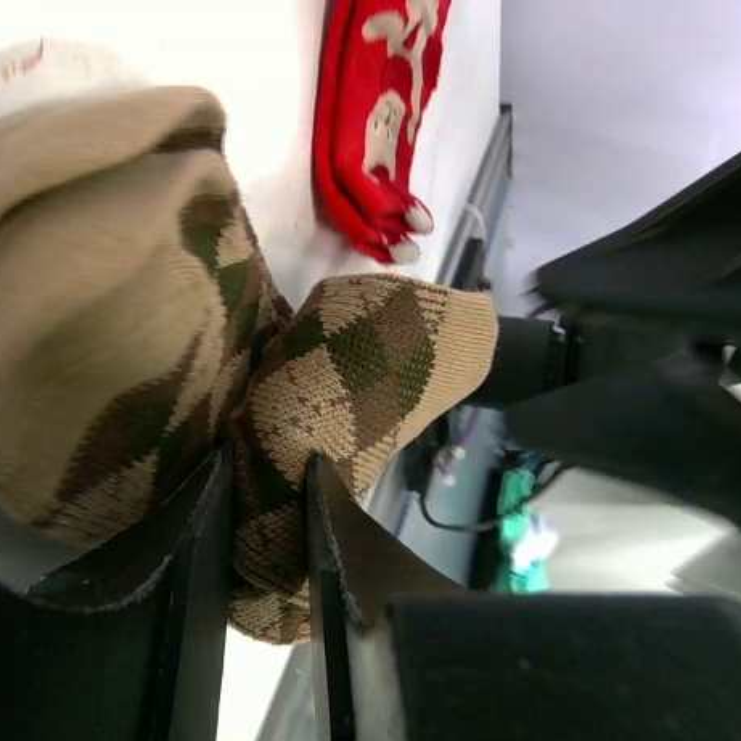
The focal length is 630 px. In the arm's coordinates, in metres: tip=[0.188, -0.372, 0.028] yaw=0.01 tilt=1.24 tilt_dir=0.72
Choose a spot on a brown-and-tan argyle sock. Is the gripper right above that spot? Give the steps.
Brown-and-tan argyle sock: at (113, 330)
Going straight down, the gripper lands at: (269, 464)
Gap right in the picture ≈ -0.048 m
Gap up in the picture ≈ 0.036 m
Picture right, in the arm's axes = (cos(yaw), sin(yaw)) = (cos(0.01), sin(0.01)) = (1.000, 0.010)
Picture up, in the arm's axes = (-sin(yaw), cos(yaw)) = (-0.010, 1.000)
Move = gap right * picture right + gap up * picture up = -0.048 * (1.000, 0.010) + 0.036 * (-0.010, 1.000) = (-0.048, 0.036) m
Target = tip + move = (0.188, -0.372) + (-0.048, 0.036) = (0.140, -0.336) m
Distance to move = sqrt((-0.048)^2 + 0.036^2) = 0.060 m
Lined up (within 0.02 m)? 0.060 >= 0.02, so no
